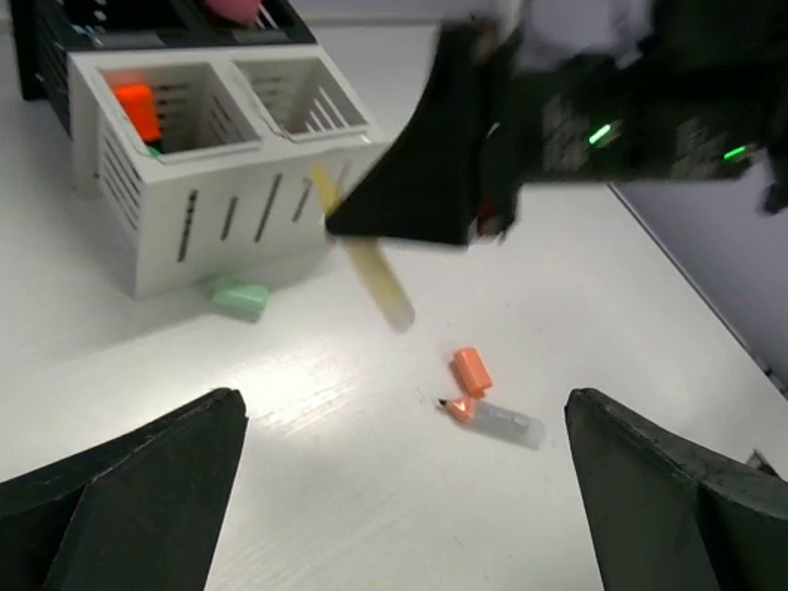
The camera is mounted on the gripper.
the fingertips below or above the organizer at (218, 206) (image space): below
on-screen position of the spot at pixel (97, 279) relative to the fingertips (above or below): above
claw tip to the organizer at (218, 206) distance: 11.6 inches
